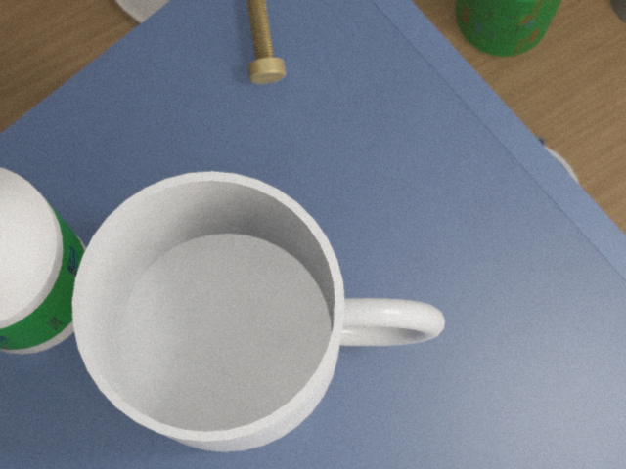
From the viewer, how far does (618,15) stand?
102.9 centimetres

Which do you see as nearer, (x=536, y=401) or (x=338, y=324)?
(x=338, y=324)

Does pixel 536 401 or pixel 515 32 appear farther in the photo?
pixel 515 32

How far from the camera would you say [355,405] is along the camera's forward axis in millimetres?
522

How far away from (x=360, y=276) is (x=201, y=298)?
64 mm

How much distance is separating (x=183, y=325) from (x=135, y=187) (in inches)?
2.41

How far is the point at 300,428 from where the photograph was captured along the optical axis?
1.705 ft

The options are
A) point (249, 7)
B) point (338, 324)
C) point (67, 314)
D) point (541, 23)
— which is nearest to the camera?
point (338, 324)

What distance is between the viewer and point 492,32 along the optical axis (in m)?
0.976

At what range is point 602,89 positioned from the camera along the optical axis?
3.349 feet

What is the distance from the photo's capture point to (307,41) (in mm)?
551

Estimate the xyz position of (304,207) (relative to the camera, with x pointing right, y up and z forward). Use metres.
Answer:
(-0.003, 0.011, 0.537)

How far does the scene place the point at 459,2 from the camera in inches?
39.33

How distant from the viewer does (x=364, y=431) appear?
1.705 ft

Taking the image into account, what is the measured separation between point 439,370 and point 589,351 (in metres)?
0.060

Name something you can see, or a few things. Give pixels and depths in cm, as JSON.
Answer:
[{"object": "mug", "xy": [222, 312], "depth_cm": 52.5}]

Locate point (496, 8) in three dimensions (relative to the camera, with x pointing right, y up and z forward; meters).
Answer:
(0.129, 0.159, 0.932)

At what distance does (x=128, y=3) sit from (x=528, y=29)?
305 mm
